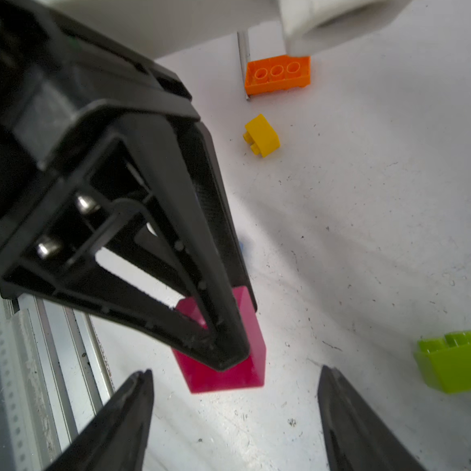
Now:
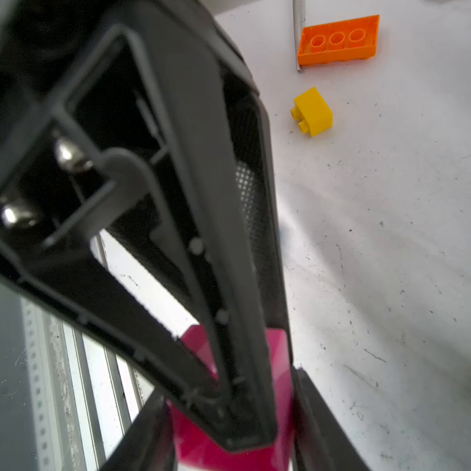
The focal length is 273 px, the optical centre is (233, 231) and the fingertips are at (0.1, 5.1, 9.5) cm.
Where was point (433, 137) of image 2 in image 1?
[363, 150]
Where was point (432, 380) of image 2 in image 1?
[380, 360]
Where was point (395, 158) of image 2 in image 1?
[334, 171]
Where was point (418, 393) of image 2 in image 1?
[370, 373]
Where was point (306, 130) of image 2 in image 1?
[257, 151]
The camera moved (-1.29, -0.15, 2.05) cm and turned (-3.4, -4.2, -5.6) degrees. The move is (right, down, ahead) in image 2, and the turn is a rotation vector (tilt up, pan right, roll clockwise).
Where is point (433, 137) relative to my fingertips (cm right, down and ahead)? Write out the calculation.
Match in image 1: (363, 150)
Lens distortion: small
With the camera's turn undone = (363, 150) rotated by (3.4, 4.2, 5.6) degrees = (400, 143)
Disparity in x = 400 - 433 = -33 px
Pixels from centre = 400 - 233 = 167 px
Depth = (focal length * move right - pixels from centre * move ahead) / disparity = (273 * (-1.29) - 167 * 2.05) / (-33) = (-352.17 - 342.35) / (-33) = -694.52 / (-33) = 21.0 cm
Right of the camera ~ 15.4 cm
Down from the camera ~ -6.8 cm
Offset = (right, down, depth) - fingertips = (15.4, -6.8, 21.0) - (0.1, 5.1, 9.5) = (15.3, -11.9, 11.5) cm
If I closed now, would that point be between the fingertips? no
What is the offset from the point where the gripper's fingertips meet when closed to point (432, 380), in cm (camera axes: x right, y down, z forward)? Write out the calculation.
Match in image 1: (380, 360)
Lens distortion: small
With the camera's turn undone = (380, 360) rotated by (3.4, 4.2, 5.6) degrees = (389, 360)
Disparity in x = 389 - 432 = -43 px
Pixels from centre = 389 - 233 = 156 px
Depth = (focal length * move right - pixels from centre * move ahead) / disparity = (273 * (-1.29) - 156 * 2.05) / (-43) = (-352.17 - 319.8) / (-43) = -671.97 / (-43) = 15.6 cm
Right of the camera ~ 11.4 cm
Down from the camera ~ 8.0 cm
Offset = (right, down, depth) - fingertips = (11.4, 8.0, 15.6) - (0.1, 5.1, 9.5) = (11.3, 2.9, 6.1) cm
If I closed now, would that point be between the fingertips? no
